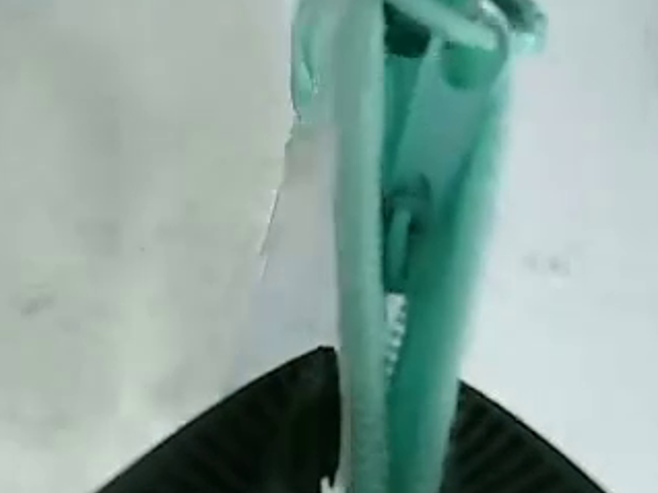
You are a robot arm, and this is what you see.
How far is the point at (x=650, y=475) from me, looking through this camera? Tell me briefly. The estimated depth of the point at (x=650, y=475) from the camera is 18.7 inches.
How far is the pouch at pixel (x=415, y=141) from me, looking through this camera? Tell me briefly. The estimated depth of the pouch at pixel (x=415, y=141) from the camera is 4.8 inches.
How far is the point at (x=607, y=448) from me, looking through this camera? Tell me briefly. The estimated depth of the point at (x=607, y=448) from the camera is 18.1 inches.
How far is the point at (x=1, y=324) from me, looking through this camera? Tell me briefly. The estimated depth of the point at (x=1, y=324) from the camera is 12.6 inches.
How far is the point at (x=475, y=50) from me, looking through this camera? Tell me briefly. The estimated depth of the point at (x=475, y=50) from the camera is 4.6 inches.
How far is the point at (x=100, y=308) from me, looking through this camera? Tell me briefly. The estimated depth of the point at (x=100, y=308) from the camera is 13.3 inches.
